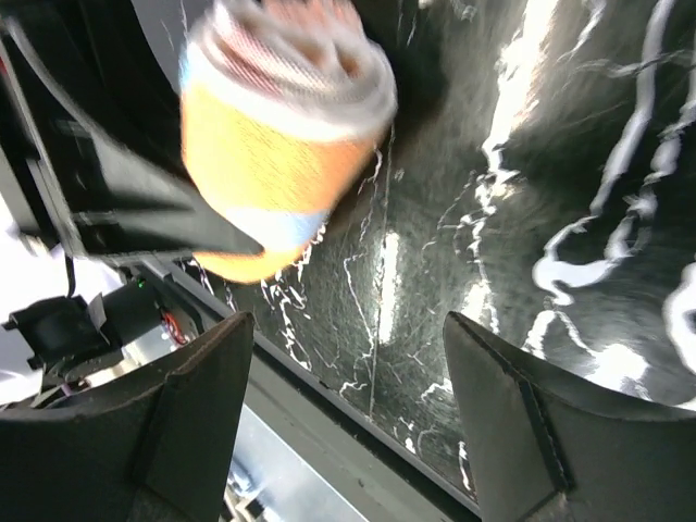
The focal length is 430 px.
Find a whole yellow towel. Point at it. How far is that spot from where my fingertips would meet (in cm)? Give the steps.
Where the fingertips would meet: at (347, 321), depth ≈ 14.9 cm
Whole yellow towel: at (288, 89), depth ≈ 12.3 cm
Ahead = object depth - fingertip depth = 12.3 - 14.9 = -2.6 cm
Right of the fingertips ≈ -1.7 cm
Down from the fingertips ≈ -7.0 cm
Straight-line distance = √(ahead² + right² + down²) = √((-2.6)² + (-1.7)² + (-7.0)²) = 7.7 cm
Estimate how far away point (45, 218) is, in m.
0.19
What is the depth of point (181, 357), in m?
0.10
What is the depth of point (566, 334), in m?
0.15
